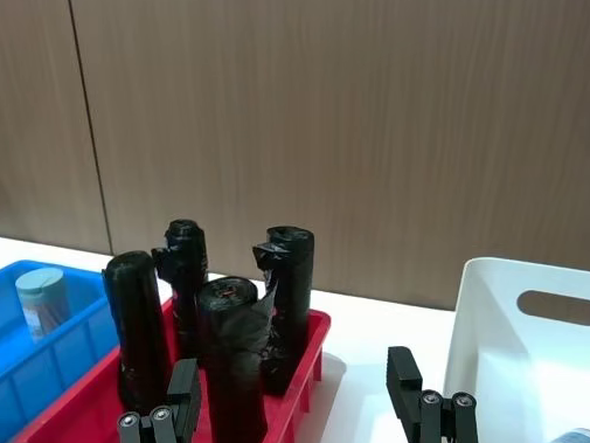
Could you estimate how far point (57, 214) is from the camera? Roughly 0.769 meters.
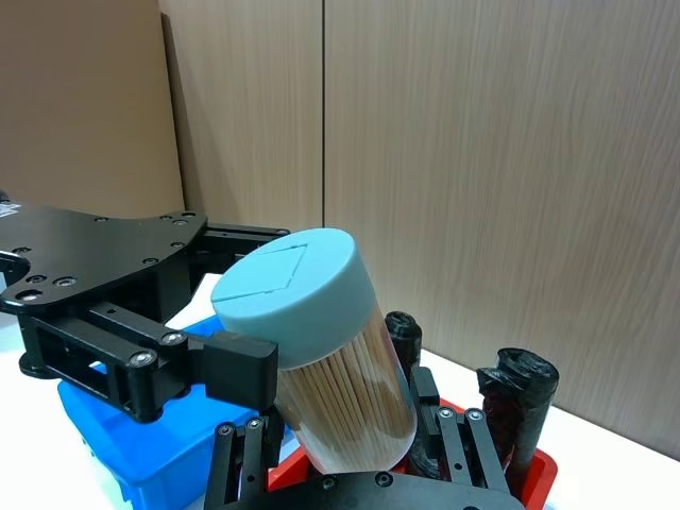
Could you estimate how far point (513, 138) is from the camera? Roughly 0.456 meters.
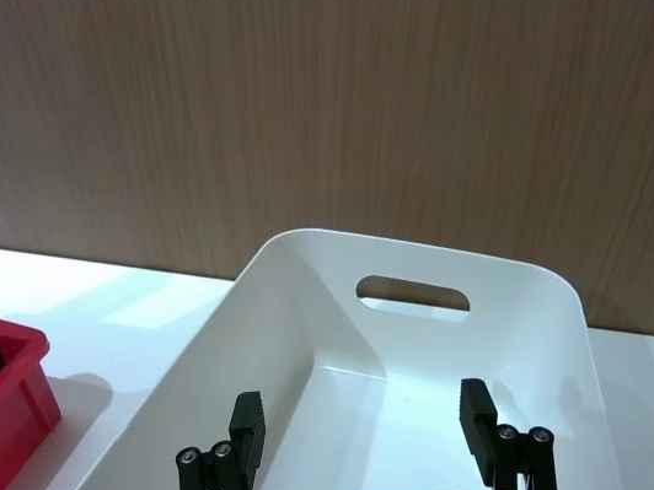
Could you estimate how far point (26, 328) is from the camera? Roughly 0.318 meters.
